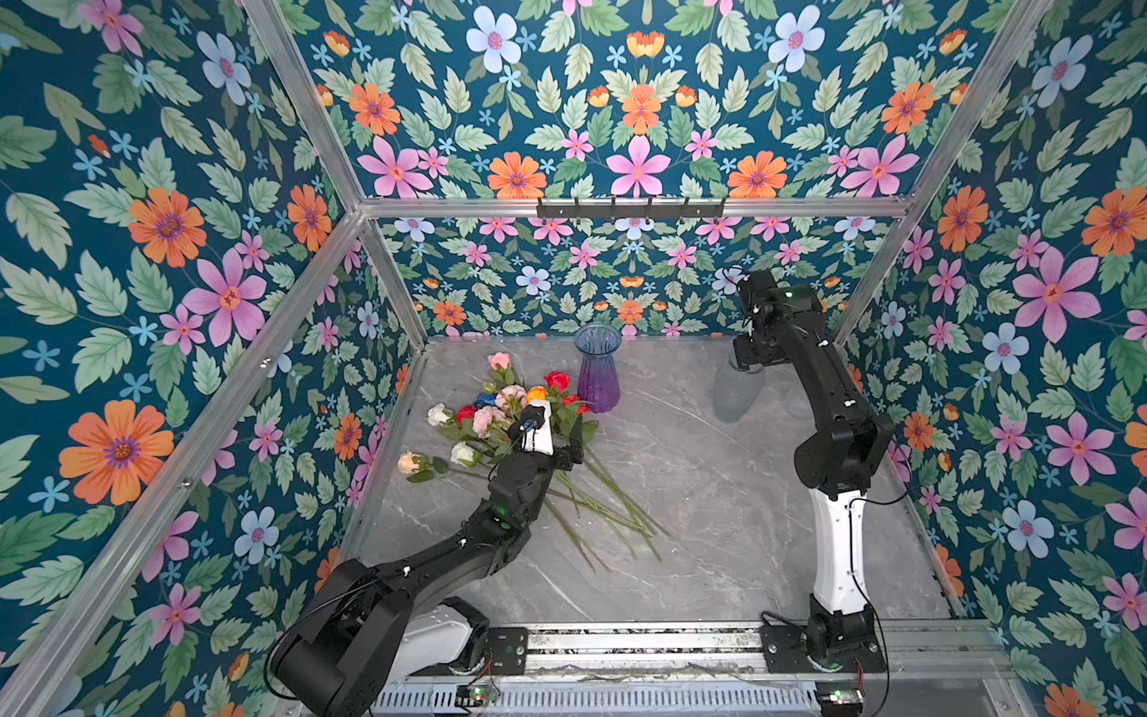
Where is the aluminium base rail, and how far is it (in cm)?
(632, 670), 73.5 cm
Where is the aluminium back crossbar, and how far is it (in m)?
(635, 210), 0.938 m
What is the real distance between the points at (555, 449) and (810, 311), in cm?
45.5
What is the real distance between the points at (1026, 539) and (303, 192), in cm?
138.9
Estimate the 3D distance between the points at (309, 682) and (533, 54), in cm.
90.2
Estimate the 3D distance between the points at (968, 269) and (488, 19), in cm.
95.4
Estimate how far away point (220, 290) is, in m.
0.639
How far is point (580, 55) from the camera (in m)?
0.741
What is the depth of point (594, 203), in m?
0.937
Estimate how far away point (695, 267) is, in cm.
108.9
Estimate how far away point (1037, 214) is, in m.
0.691
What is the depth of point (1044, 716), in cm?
69.0
